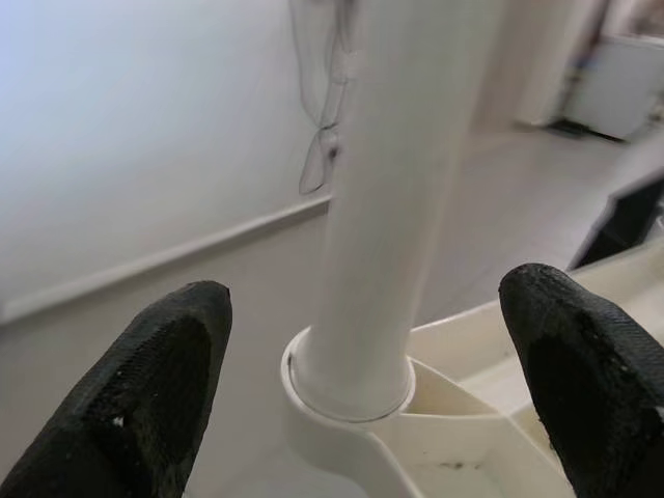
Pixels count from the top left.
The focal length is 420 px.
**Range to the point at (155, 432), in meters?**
The estimated depth of the point at (155, 432) from the camera is 0.065m.

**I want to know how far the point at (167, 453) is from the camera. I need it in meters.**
The point at (167, 453) is at a depth of 0.067m.

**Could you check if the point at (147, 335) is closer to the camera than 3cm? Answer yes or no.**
no

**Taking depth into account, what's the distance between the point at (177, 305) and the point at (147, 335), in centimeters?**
The point at (147, 335) lies at a distance from the point at (177, 305) of about 1.0cm.

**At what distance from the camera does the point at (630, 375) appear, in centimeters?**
From the lens, the point at (630, 375) is about 6.1cm away.

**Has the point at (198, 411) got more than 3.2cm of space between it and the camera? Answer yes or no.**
yes

